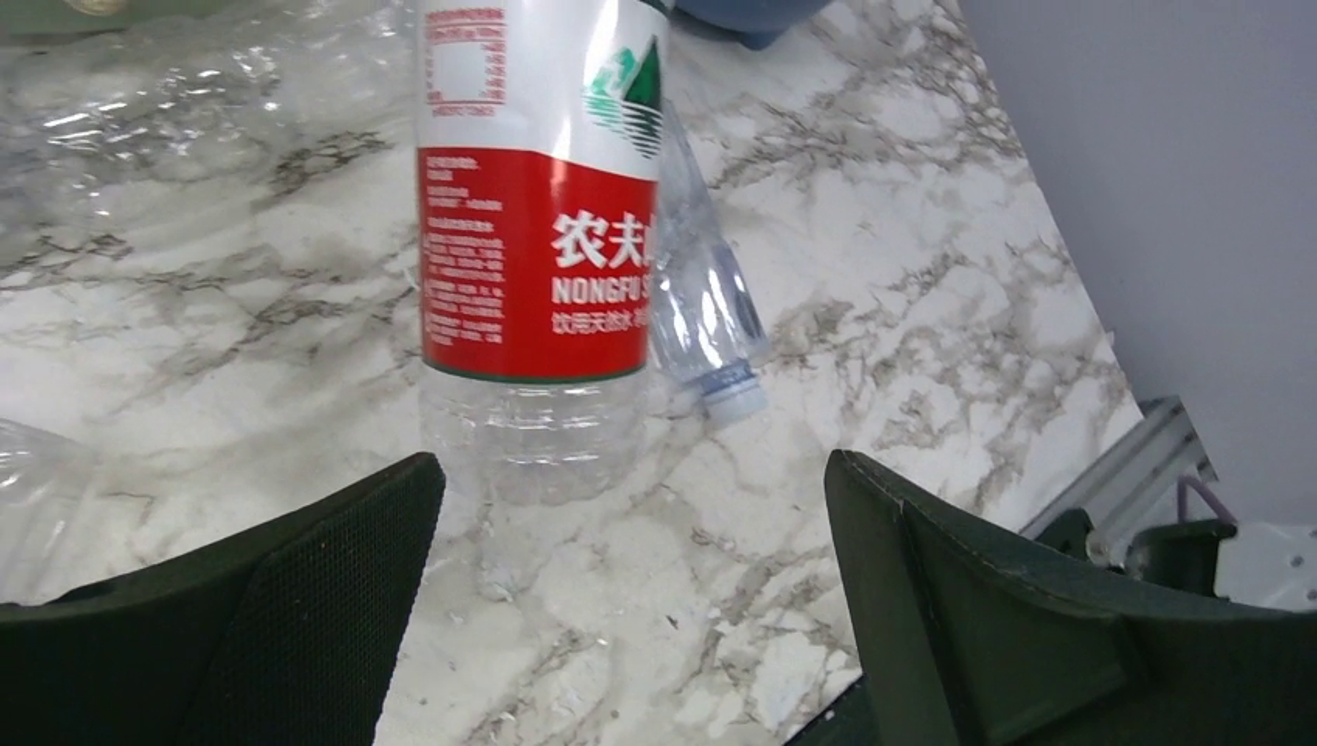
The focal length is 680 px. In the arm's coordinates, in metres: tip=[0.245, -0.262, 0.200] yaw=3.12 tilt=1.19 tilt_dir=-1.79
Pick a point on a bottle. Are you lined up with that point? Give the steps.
Bottle: at (541, 70)
Spot straight below the gripper: (579, 481)
Gap right in the image ≈ -0.029 m
Gap up in the image ≈ 0.083 m
Image right, in the arm's axes = (cos(yaw), sin(yaw)) = (cos(3.12), sin(3.12)) = (-1.000, 0.022)
Image up, in the arm's axes = (-sin(yaw), cos(yaw)) = (-0.022, -1.000)
Move = gap right × image right + gap up × image up = -0.029 × (-1.000, 0.022) + 0.083 × (-0.022, -1.000) = (0.027, -0.084) m
Goal = tip + move = (0.245, -0.262) + (0.027, -0.084) = (0.272, -0.346) m
Length of the move = √(0.027² + (-0.084)²) = 0.088 m
Lined up (within 0.02 m)? 0.088 ≥ 0.02, so no
